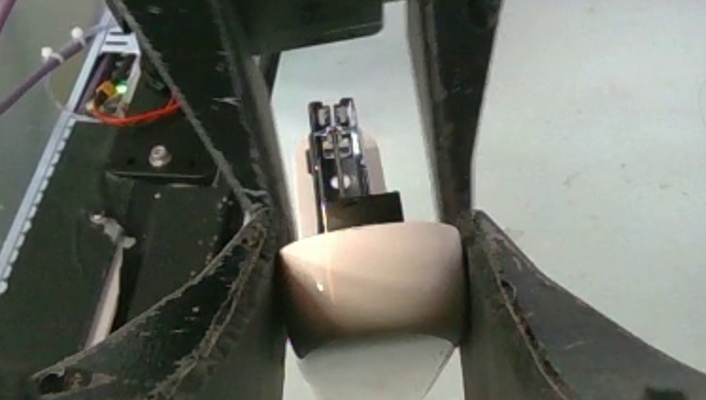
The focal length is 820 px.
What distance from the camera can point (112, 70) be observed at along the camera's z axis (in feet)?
1.951

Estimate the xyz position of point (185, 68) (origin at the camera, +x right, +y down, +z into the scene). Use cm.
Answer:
(-3.6, -2.8, 17.4)

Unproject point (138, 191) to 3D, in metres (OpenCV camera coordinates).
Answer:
(-0.137, -0.006, 0.526)

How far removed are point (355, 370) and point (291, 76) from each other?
47.8cm

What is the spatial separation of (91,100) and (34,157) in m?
0.056

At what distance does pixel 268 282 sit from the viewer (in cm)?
11.4

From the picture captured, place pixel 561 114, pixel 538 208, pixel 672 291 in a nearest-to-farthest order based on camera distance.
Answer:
pixel 672 291, pixel 538 208, pixel 561 114

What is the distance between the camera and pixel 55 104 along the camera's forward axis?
0.577 meters

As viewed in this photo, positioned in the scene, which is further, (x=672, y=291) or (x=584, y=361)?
(x=672, y=291)

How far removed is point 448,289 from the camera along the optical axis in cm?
11.8

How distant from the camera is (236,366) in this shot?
9.1 cm

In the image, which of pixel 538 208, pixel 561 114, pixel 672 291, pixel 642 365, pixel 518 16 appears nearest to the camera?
pixel 642 365

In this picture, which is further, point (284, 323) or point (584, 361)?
point (284, 323)

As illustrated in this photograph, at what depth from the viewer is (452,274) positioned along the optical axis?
11.8 cm

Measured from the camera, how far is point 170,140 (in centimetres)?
54.6

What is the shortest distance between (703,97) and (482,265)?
511 mm

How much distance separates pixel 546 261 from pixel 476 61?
328mm

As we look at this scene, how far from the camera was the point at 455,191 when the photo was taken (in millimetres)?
197

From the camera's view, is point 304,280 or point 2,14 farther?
point 2,14

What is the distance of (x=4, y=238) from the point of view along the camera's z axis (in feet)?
1.672

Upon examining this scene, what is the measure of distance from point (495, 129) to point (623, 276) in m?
0.133

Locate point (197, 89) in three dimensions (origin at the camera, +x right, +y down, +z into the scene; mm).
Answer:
(-34, -24, 177)

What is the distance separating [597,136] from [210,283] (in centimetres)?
47.7
